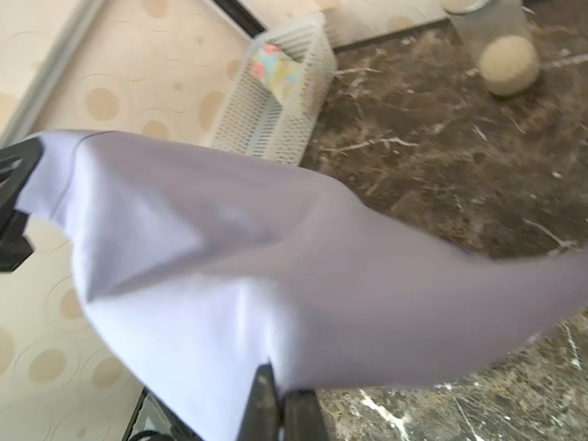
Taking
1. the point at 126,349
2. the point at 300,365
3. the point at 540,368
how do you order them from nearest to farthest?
the point at 300,365 < the point at 126,349 < the point at 540,368

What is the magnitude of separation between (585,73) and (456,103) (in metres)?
0.14

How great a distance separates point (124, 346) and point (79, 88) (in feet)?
2.05

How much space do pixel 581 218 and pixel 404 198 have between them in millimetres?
197

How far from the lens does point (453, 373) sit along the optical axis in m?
0.12

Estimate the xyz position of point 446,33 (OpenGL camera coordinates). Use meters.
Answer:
(0.250, 0.287, -0.556)

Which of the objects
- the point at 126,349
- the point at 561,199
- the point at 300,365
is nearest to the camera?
the point at 300,365

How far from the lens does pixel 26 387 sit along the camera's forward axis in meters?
0.63

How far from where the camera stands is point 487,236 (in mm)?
420

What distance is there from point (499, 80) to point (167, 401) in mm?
491

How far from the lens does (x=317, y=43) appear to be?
62.8 centimetres

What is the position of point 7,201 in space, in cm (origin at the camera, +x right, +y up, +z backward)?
(-20.3, 1.3, -23.8)

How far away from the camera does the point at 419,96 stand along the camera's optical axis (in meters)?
0.55

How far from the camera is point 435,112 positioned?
52.1cm

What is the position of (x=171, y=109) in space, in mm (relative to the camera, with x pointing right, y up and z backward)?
(-263, 223, -718)

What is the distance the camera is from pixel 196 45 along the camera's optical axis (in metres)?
0.73

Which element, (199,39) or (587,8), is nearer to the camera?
(587,8)

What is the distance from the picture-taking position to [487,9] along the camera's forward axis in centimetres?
34.9

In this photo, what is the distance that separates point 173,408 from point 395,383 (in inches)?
2.93

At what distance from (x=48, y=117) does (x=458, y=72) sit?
0.68 m

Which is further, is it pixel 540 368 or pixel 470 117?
pixel 470 117

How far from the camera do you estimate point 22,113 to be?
1.734 feet

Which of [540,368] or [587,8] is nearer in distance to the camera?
[540,368]
